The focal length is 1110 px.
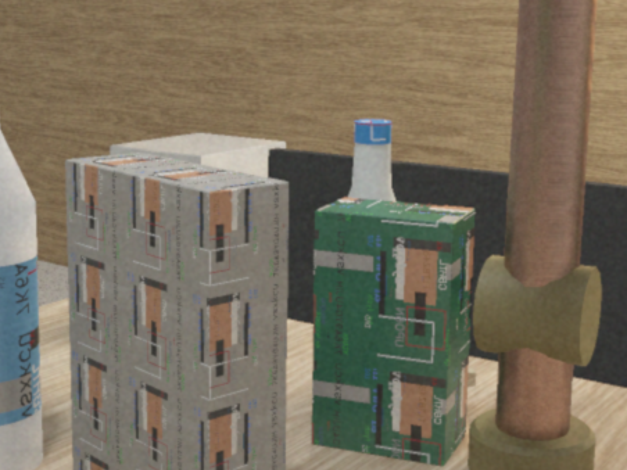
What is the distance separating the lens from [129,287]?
2.294 feet

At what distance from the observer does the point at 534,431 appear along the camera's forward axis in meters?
0.758

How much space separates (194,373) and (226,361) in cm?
2.1

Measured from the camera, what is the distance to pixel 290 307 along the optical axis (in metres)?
1.545

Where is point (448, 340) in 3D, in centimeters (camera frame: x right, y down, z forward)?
(9.5, 7.4, 78.0)

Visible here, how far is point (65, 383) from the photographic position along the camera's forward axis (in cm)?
96.4

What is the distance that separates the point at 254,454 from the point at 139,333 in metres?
0.103

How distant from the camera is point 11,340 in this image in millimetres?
757

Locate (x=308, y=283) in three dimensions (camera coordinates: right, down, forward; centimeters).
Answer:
(-0.6, 6.6, 152.1)

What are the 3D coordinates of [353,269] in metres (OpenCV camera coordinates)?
(0.028, 0.025, 0.798)

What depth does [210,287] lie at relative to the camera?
63.7 cm

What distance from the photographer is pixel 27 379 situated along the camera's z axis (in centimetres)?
77.3

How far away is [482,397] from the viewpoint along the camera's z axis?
0.940 meters

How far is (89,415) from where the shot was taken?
75.6cm
